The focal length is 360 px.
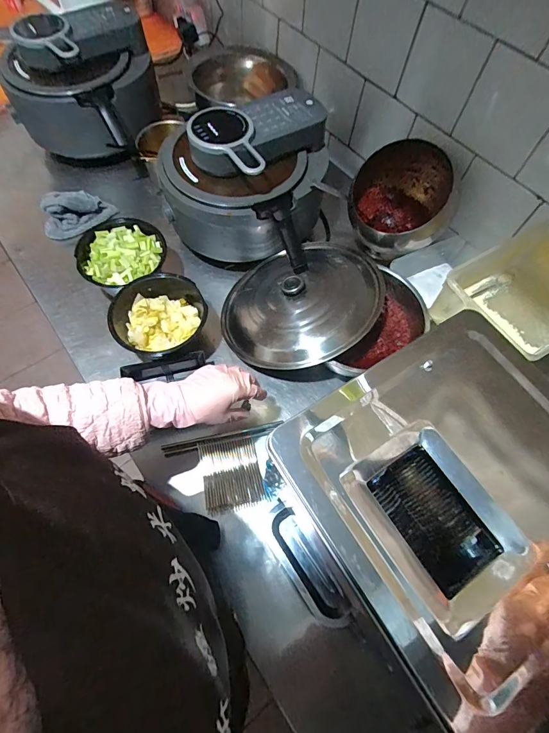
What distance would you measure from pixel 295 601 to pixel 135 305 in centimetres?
56.7

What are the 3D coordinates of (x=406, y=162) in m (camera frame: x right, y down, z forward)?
(0.283, -0.437, 0.779)

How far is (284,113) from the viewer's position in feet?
2.226

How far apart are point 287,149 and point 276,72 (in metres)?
0.397

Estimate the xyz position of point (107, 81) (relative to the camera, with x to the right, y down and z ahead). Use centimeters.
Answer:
(-34.6, -59.0, 75.1)

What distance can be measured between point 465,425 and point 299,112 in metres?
0.674

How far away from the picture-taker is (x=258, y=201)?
2.137ft

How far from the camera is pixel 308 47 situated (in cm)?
82.3

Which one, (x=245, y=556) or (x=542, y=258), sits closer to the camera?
(x=245, y=556)

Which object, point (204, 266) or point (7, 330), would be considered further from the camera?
point (7, 330)

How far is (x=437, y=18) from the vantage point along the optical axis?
63.2cm

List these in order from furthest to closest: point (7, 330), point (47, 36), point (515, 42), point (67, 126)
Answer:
point (7, 330), point (67, 126), point (47, 36), point (515, 42)

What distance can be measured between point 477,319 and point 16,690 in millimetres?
454

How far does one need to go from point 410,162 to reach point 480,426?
0.565 m

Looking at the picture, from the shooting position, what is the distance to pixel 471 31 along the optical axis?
1.974 feet

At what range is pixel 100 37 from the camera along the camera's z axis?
28.63 inches

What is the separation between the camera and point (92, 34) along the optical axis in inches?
28.44

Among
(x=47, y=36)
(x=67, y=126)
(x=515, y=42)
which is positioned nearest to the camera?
(x=515, y=42)

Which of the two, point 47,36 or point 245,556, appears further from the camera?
point 47,36

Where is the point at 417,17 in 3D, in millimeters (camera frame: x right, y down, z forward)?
(257, -625, 651)

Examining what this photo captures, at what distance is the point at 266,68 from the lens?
3.043 feet

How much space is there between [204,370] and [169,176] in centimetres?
40.7

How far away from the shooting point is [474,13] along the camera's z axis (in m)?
0.583
